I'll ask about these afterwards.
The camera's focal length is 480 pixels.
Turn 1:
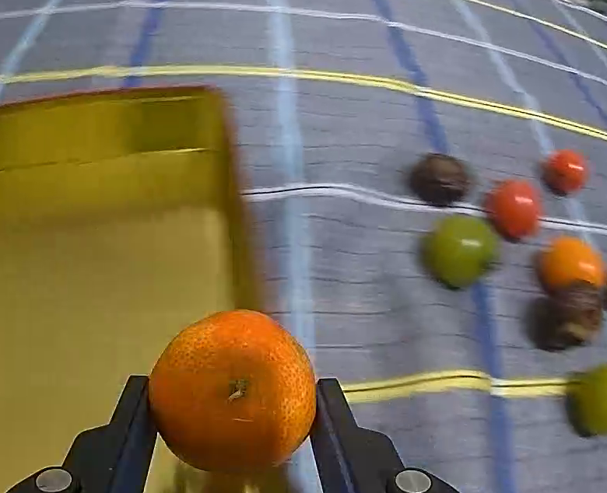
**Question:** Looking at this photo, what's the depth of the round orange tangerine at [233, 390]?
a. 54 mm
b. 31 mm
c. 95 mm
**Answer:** c. 95 mm

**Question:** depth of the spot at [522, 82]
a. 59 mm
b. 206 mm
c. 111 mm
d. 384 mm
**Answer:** d. 384 mm

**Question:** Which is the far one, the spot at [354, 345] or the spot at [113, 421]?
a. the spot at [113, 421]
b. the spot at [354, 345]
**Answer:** b. the spot at [354, 345]

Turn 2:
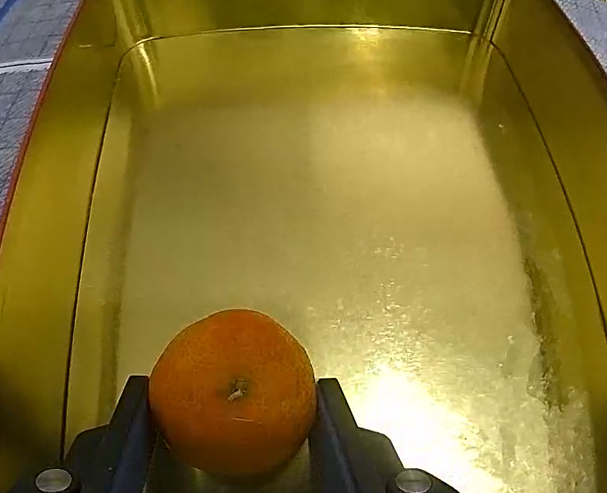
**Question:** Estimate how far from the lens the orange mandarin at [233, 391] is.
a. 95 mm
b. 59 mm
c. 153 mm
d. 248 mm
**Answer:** a. 95 mm

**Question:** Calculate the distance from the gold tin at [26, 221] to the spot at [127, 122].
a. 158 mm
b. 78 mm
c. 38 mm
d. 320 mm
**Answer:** b. 78 mm

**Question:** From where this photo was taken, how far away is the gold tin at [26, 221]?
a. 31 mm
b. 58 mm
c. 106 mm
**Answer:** c. 106 mm

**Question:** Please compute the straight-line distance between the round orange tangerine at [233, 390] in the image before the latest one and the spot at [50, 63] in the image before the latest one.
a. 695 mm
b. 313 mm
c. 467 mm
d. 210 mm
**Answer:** b. 313 mm

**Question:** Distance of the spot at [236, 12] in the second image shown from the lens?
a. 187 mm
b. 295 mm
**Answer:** a. 187 mm

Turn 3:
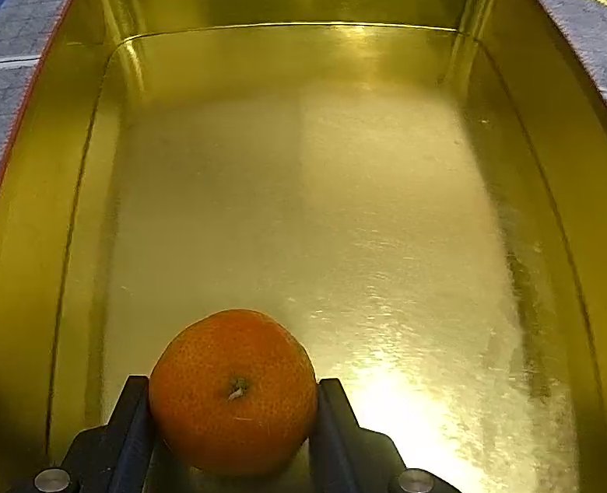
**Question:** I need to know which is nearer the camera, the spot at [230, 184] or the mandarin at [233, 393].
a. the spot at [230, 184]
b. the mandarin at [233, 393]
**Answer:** b. the mandarin at [233, 393]

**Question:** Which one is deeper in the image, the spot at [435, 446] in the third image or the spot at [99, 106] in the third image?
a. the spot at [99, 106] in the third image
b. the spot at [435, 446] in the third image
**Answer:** a. the spot at [99, 106] in the third image

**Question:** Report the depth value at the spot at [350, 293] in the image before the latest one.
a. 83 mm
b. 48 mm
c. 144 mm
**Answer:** c. 144 mm

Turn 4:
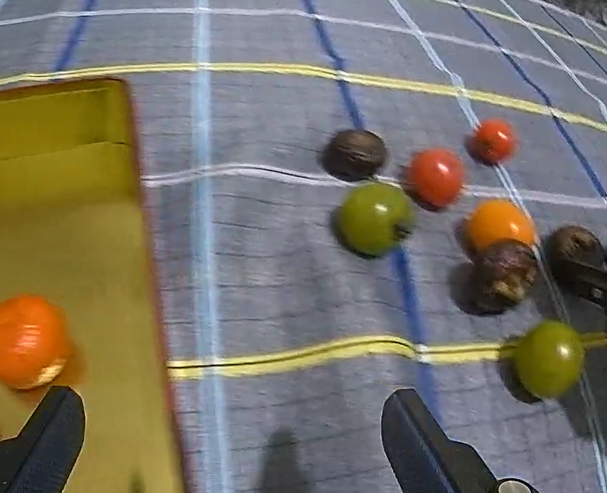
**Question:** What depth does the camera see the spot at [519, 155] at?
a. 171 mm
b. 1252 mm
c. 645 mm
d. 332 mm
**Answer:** d. 332 mm

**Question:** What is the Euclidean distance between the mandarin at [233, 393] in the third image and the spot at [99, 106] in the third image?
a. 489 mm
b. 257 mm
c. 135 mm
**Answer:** c. 135 mm

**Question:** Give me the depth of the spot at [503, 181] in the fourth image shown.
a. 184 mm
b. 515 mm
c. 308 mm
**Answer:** c. 308 mm

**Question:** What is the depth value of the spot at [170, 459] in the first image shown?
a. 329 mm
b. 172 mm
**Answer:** b. 172 mm

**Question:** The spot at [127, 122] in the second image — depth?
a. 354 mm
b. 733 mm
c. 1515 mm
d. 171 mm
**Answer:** d. 171 mm

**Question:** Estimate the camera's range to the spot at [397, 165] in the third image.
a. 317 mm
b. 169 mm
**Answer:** b. 169 mm

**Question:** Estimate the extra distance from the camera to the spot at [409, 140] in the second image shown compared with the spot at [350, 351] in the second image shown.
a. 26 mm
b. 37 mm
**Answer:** b. 37 mm

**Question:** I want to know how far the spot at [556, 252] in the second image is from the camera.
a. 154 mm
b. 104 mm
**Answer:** a. 154 mm

